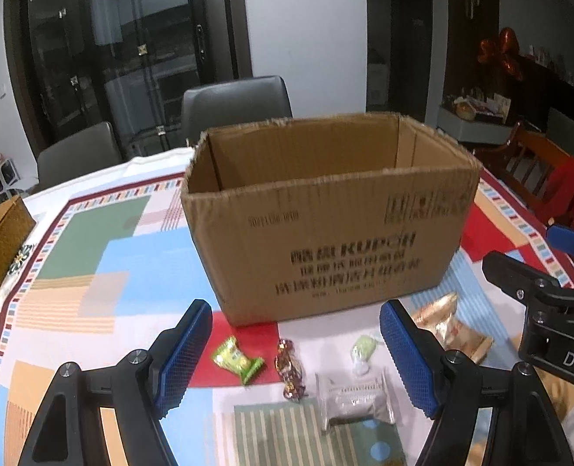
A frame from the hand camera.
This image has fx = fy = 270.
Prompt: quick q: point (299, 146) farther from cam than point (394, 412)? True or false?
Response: True.

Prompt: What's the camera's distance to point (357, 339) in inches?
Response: Somewhere near 9.3 inches.

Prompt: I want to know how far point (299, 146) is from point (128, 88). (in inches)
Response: It's about 58.2 inches.

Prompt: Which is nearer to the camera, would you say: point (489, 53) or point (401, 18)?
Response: Point (489, 53) is in front.

